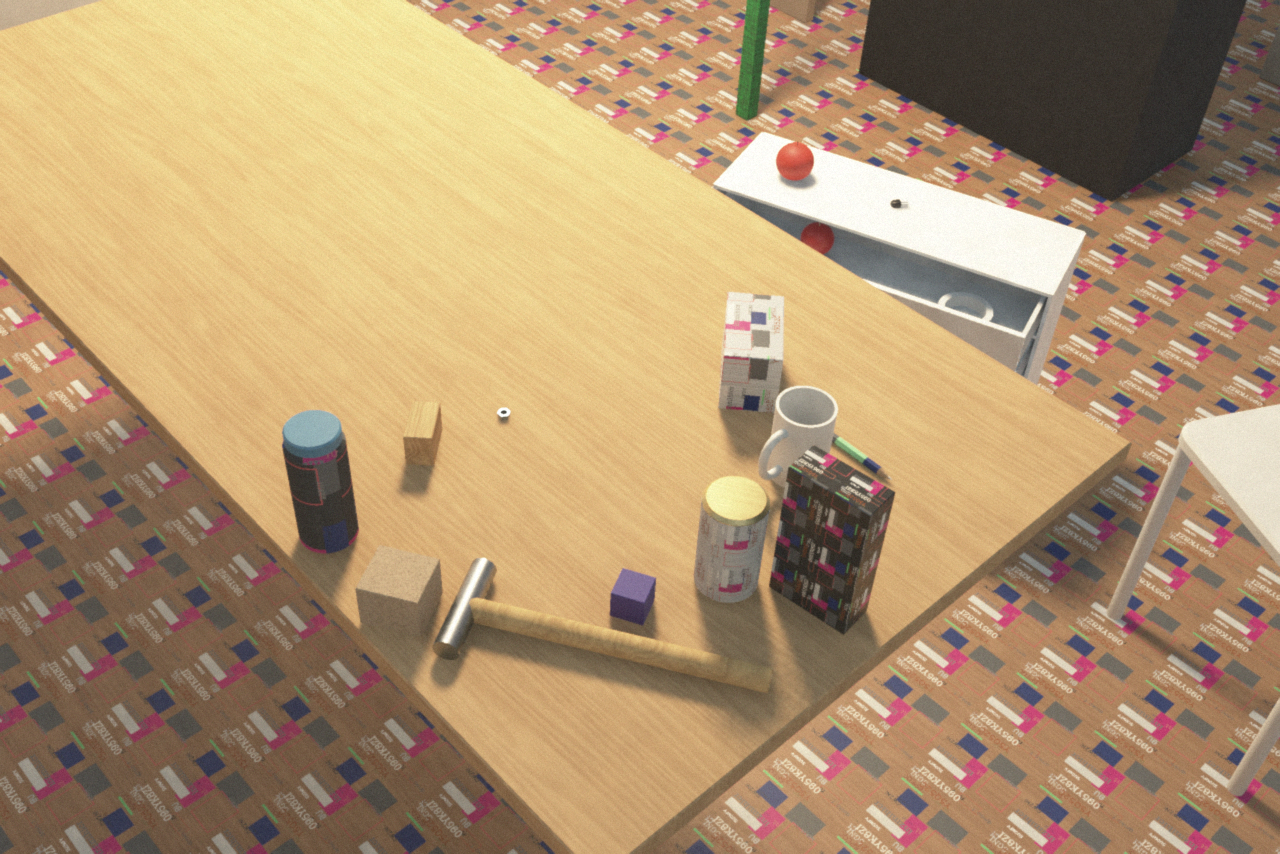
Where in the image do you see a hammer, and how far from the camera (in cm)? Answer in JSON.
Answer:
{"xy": [582, 636], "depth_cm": 130.7}

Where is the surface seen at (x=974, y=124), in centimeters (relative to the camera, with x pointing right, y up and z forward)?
(91.5, 82.7, 373.8)

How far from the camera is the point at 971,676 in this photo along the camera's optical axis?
94.48 inches

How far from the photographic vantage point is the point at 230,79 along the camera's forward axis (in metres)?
2.09

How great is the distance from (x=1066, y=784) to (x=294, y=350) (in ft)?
4.73

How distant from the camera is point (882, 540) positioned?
4.259ft

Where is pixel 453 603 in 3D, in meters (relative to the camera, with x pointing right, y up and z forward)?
(-0.182, -0.172, 1.332)

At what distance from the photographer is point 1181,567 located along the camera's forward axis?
2.61 metres

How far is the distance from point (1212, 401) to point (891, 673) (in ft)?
3.61

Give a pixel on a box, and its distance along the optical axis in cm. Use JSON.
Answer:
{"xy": [830, 538], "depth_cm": 128.7}

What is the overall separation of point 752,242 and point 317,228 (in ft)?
1.90

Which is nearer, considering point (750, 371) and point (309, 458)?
point (309, 458)

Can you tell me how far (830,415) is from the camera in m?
1.47

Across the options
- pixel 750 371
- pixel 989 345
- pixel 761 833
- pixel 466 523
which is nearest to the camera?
pixel 466 523

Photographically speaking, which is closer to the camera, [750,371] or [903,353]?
[750,371]

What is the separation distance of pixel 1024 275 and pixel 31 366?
2.03m

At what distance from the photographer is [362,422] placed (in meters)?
1.54

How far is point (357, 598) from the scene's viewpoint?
131.1 centimetres

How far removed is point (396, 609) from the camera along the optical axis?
1306mm
